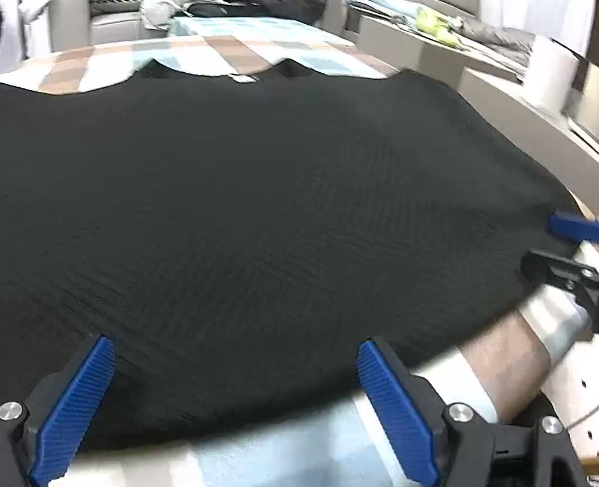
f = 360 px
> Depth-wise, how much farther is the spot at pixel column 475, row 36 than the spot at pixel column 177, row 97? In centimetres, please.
Roughly 225.7cm.
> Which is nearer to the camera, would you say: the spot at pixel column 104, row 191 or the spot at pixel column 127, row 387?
The spot at pixel column 127, row 387.
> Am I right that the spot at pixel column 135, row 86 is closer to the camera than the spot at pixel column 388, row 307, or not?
No.
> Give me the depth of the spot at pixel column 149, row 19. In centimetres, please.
Roughly 158.5cm.
